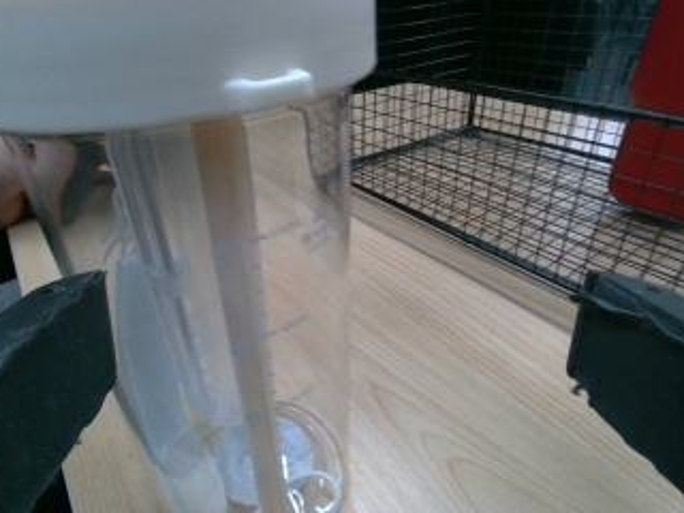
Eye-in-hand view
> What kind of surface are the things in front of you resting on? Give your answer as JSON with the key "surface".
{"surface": "light wood-grain tabletop"}
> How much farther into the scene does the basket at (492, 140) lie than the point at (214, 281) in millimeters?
414
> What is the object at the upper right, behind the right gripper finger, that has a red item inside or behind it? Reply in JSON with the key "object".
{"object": "black wire mesh basket"}
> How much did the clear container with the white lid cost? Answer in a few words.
Can't tell from the photo.
